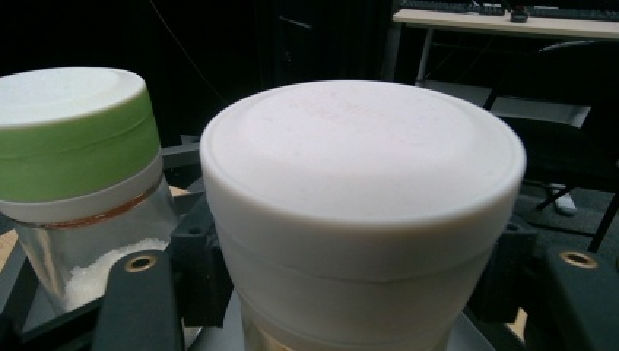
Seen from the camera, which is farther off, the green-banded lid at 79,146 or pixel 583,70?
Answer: Pixel 583,70 is deeper.
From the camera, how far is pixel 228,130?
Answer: About 63 millimetres from the camera.
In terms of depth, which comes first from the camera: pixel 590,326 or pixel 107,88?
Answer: Pixel 590,326 is the nearer one.
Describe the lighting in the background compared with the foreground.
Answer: The background is dim and mostly dark, while the foreground is more brightly lit.
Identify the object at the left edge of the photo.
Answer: It is a clear jar with a green and white lid.
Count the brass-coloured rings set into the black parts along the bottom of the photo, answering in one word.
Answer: Two
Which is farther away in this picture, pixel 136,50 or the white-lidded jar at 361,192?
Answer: Farther: pixel 136,50
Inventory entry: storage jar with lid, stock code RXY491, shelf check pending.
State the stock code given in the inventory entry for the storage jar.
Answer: The stock code for the storage jar is RXY491.
